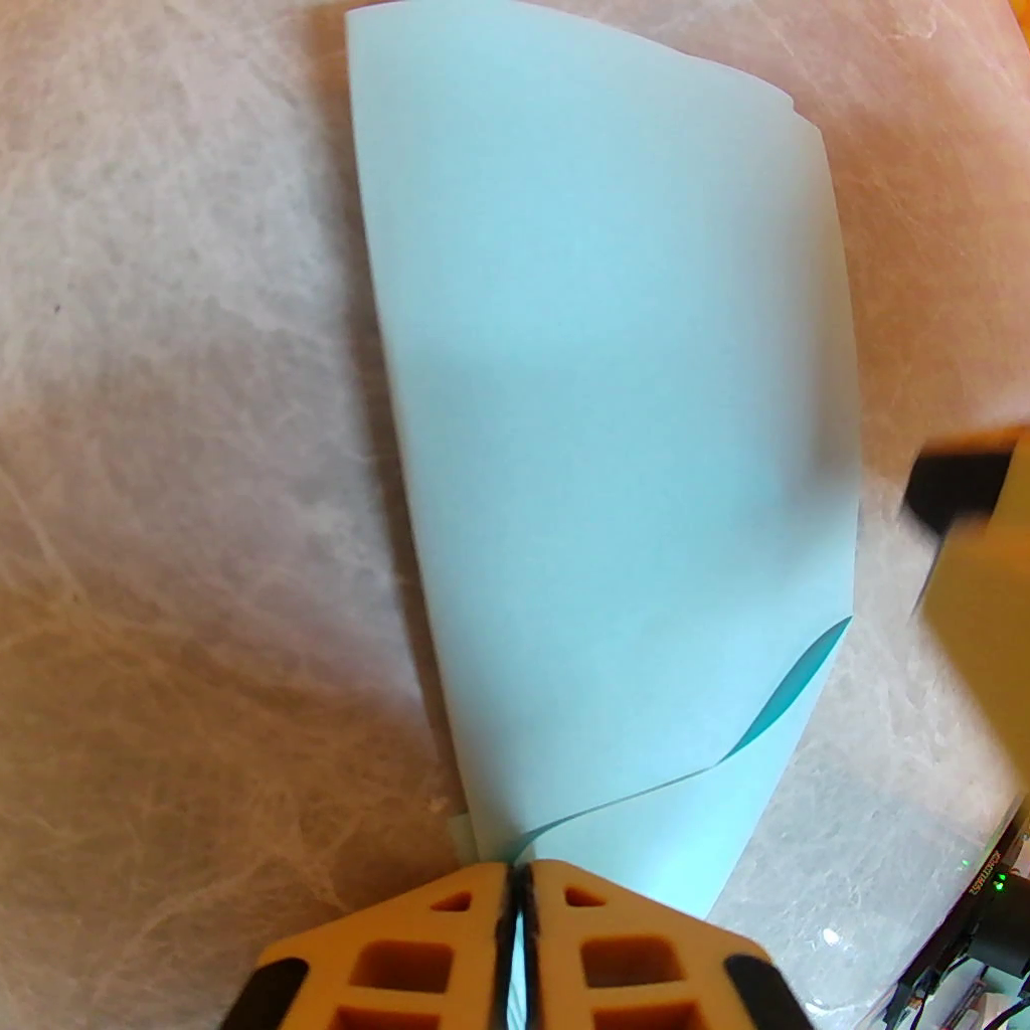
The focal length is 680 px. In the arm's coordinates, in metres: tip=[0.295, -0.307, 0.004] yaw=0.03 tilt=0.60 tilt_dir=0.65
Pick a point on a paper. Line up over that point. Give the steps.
Paper: pixel (605, 452)
Where the gripper would land: (460, 851)
Offset right in the picture ≈ 0.018 m
Offset up in the picture ≈ 0.057 m
Picture right, in the arm's axes = (cos(yaw), sin(yaw)) = (cos(0.03), sin(0.03)) = (1.000, 0.030)
Picture up, in the arm's axes = (-sin(yaw), cos(yaw)) = (-0.030, 1.000)
Move = offset right × picture right + offset up × picture up = 0.018 × (1.000, 0.030) + 0.057 × (-0.030, 1.000) = (0.016, 0.058) m
New position = tip + move = (0.295, -0.307) + (0.016, 0.058) = (0.311, -0.249) m
Length of the move = √(0.016² + 0.058²) = 0.060 m
Lined up to begin with (within 0.02 m)? 0.060 ≥ 0.02, so no
